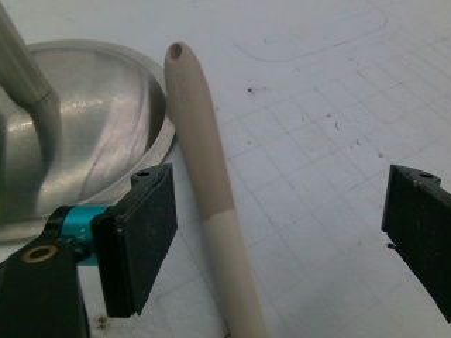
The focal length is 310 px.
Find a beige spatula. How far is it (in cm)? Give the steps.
Pixel: (206, 183)
Opposite edges: (194, 196), (230, 187)
Size in pixels = sqrt((230 - 194)^2 + (196 - 187)^2) = 37 px
True size: about 1.8 cm
Depth = focal length * true size / size in pixels = 310 * 1.8 / 37 = 15.1 cm
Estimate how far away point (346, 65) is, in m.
0.225
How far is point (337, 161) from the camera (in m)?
0.170
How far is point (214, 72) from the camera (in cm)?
20.8
